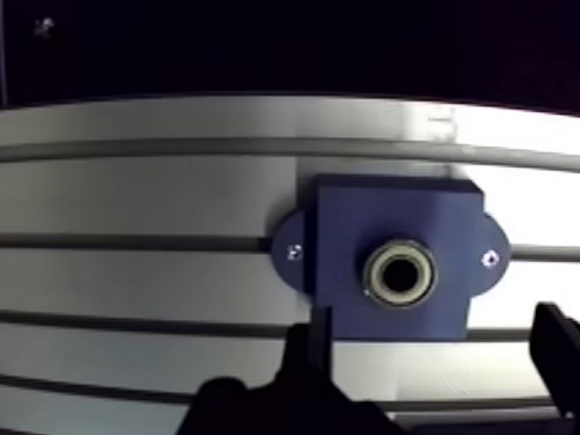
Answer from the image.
Tell me if the metal bearing at x=402, y=276 is wider than 0.77 in.
Answer: yes
From this vantage point, how far off is the metal bearing at x=402, y=276 in inches?
Answer: 9.5 in
